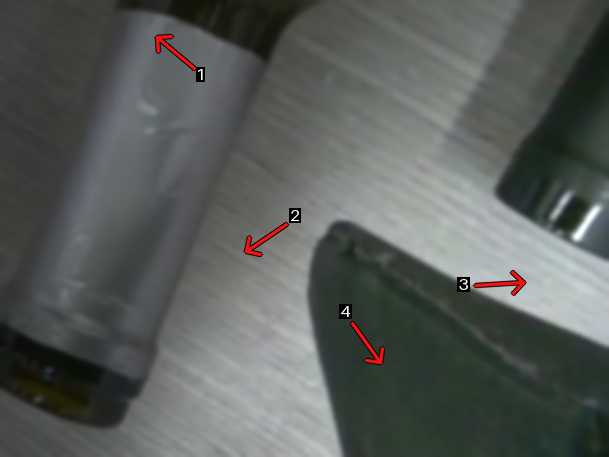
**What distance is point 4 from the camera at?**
I'd estimate 12.6 cm.

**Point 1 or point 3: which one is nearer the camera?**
Point 1, it seems.

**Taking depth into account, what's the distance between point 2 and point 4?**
Roughly 13.0 cm in a straight line.

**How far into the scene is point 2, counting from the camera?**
Approximately 25.3 cm.

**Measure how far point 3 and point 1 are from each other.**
I'd say 13.4 cm.

